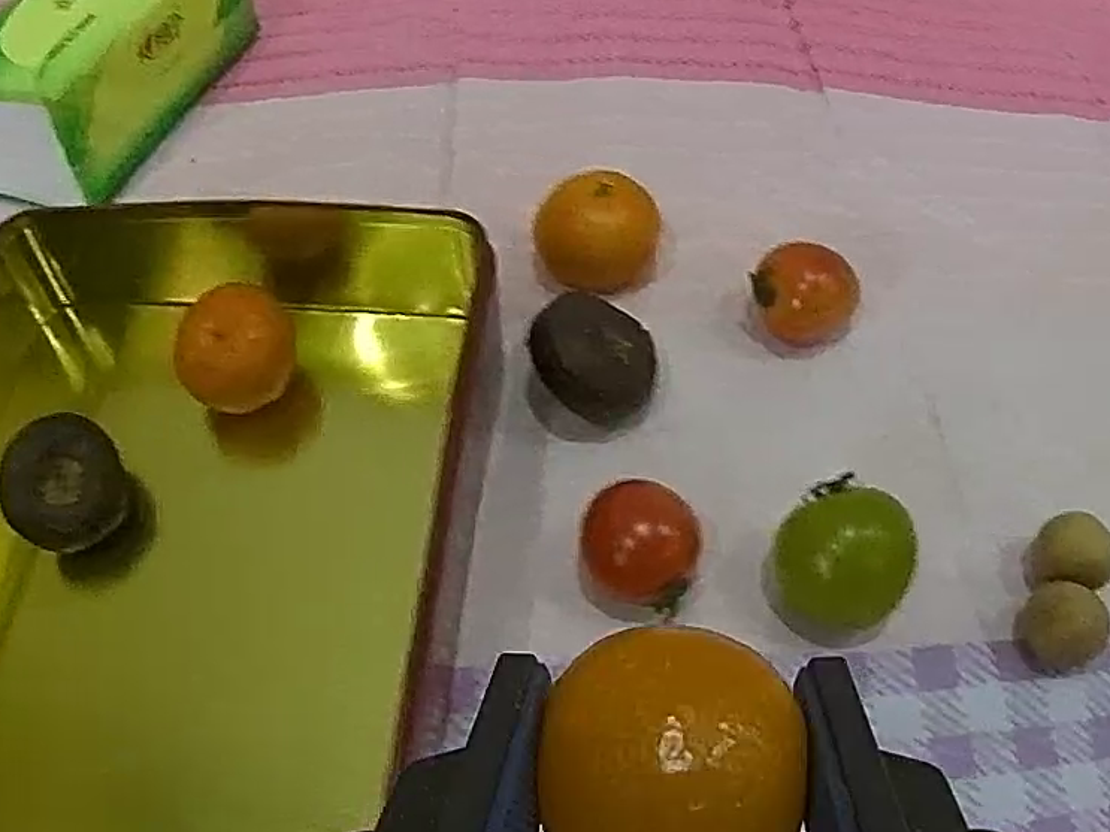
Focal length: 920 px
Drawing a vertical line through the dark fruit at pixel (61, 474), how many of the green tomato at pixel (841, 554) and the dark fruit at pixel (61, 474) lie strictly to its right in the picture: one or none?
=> one
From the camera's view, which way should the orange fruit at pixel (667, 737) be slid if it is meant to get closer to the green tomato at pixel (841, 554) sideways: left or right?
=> right
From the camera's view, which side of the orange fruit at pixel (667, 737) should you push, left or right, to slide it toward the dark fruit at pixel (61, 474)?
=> right
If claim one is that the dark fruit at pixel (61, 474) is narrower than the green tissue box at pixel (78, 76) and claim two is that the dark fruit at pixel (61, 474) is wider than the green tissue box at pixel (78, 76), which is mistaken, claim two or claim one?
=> claim two
